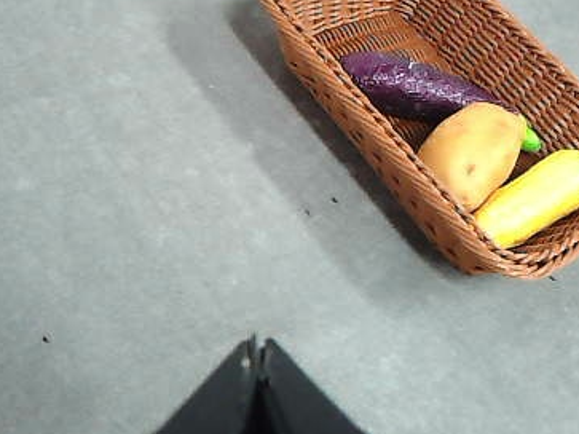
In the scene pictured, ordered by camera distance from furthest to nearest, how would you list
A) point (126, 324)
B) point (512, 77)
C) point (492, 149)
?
point (512, 77) > point (492, 149) > point (126, 324)

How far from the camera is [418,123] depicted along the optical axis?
566 millimetres

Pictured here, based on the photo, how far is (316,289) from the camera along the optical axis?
0.455 metres

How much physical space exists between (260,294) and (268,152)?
0.378 ft

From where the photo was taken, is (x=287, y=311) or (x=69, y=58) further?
(x=69, y=58)

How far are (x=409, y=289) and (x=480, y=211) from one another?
7.1 cm

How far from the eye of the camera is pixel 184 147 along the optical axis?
1.606 feet

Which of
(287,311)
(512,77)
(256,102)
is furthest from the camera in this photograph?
(512,77)

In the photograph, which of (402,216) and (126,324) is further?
(402,216)

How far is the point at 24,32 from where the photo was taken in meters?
0.509

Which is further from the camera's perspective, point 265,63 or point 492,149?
point 265,63

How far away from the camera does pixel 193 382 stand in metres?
0.397

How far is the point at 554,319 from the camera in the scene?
0.500 metres

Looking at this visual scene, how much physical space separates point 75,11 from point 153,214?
189 millimetres

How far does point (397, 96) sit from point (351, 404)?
23.6 centimetres

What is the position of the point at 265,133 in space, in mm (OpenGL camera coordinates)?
(-17, 60, -519)

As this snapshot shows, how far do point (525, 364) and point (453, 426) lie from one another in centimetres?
7.4

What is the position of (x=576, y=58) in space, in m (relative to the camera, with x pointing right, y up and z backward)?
(0.267, 0.148, -0.692)

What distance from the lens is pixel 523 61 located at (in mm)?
576

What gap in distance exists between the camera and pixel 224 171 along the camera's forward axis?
0.487 m

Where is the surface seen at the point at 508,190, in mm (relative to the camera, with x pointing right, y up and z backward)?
(148, 18, -499)

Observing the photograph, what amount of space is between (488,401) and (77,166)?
0.294 metres

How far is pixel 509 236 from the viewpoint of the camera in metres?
0.484
